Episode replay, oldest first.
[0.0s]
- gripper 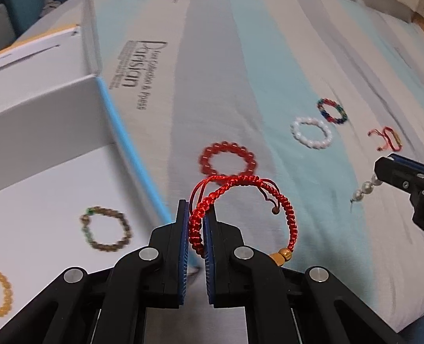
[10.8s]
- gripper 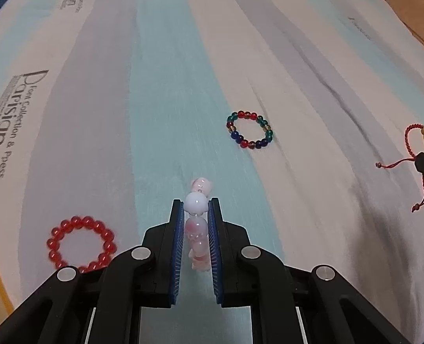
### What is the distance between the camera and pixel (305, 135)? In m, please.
about 0.328 m

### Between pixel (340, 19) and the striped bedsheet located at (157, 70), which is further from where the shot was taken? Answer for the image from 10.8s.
pixel (340, 19)

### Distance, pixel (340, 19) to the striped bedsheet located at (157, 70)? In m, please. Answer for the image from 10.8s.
about 0.724 m

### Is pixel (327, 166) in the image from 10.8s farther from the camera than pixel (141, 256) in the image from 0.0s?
yes

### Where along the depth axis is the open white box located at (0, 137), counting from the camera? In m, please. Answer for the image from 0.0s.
about 0.203 m

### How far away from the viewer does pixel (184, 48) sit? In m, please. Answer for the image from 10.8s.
about 0.423 m

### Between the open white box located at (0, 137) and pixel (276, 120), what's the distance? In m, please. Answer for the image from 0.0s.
about 0.408 m

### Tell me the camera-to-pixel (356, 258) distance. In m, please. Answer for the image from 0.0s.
about 0.272 m

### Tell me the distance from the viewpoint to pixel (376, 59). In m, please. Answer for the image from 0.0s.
about 0.620 m

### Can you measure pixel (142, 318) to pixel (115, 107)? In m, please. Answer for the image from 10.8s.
about 0.279 m

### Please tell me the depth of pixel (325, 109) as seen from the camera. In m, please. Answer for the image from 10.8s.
about 0.364 m

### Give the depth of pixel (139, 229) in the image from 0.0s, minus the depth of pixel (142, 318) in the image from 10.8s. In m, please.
0.073 m

